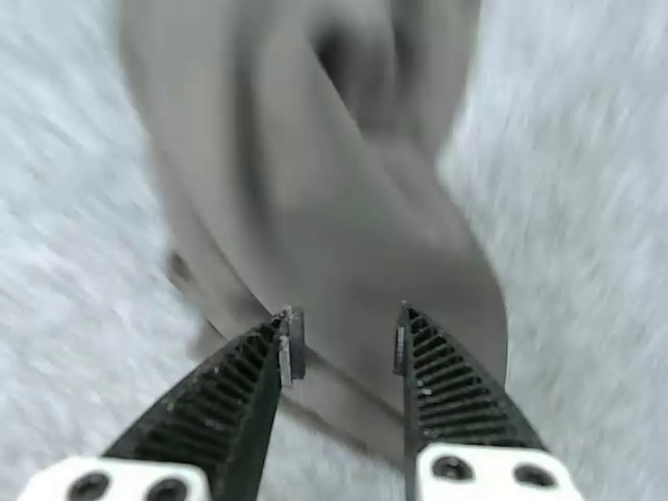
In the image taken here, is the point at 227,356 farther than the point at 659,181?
No

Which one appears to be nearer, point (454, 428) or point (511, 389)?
point (454, 428)

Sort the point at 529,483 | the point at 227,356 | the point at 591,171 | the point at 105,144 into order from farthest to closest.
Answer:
the point at 591,171, the point at 105,144, the point at 227,356, the point at 529,483

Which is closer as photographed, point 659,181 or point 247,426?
point 247,426

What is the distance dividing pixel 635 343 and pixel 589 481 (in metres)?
0.07

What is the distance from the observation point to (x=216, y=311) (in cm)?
18.2

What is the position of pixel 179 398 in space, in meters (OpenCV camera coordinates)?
(-0.028, 0.030, 0.092)

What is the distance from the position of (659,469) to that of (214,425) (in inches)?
9.31

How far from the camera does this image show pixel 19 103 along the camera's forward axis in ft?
0.55

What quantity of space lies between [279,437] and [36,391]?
9.5cm

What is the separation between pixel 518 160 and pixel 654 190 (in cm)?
6.6

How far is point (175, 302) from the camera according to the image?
0.18 m

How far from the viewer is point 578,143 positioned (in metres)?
0.20

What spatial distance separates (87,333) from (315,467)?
0.11m

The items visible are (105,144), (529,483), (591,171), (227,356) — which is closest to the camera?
(529,483)

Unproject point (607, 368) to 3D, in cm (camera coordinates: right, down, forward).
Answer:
(12.8, 5.5, 21.4)

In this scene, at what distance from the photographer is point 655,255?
211mm

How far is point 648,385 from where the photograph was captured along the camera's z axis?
0.714ft

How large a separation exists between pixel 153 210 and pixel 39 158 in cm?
4.3

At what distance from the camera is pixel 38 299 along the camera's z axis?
0.578ft

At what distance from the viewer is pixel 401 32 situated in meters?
0.18

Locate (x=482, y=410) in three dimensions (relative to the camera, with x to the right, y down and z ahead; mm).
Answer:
(30, 31, 89)

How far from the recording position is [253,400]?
9.4 centimetres
